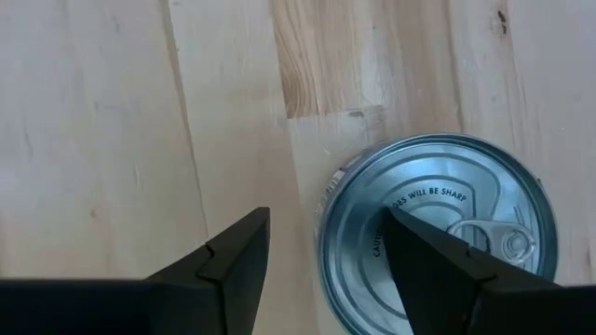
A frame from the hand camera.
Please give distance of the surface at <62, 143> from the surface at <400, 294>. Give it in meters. 0.150 m
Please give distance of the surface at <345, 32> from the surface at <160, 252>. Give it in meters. 0.128 m
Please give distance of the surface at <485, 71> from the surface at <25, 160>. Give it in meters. 0.208 m
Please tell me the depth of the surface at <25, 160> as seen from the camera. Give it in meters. 0.132 m
